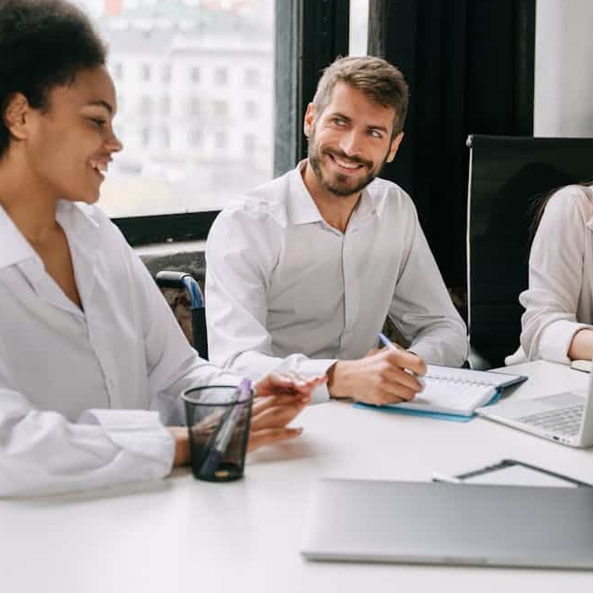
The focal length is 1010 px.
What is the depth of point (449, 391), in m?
1.67
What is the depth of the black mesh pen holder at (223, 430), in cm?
127.1
